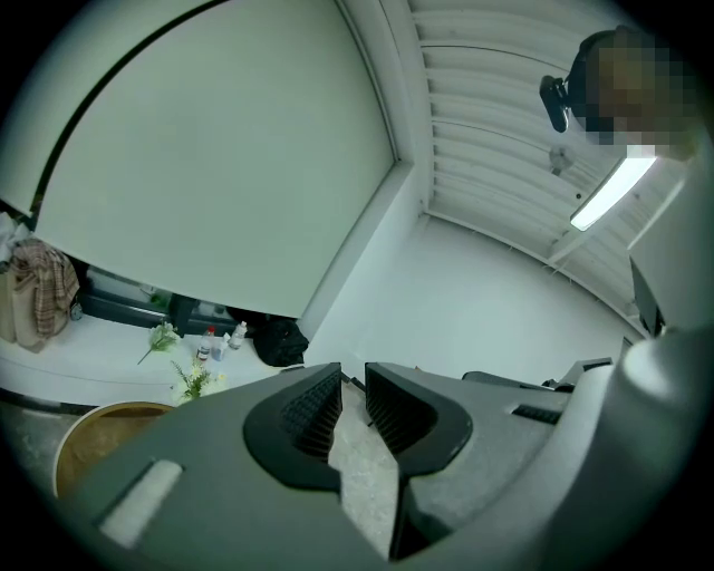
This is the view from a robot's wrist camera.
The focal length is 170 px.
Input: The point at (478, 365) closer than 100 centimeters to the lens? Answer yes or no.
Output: no
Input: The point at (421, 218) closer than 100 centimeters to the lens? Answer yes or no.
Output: no
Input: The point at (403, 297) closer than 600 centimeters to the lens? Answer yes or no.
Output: yes
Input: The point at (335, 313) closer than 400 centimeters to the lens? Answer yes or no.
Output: yes
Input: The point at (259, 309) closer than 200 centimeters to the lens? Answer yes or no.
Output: yes
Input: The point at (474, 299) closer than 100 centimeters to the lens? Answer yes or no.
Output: no
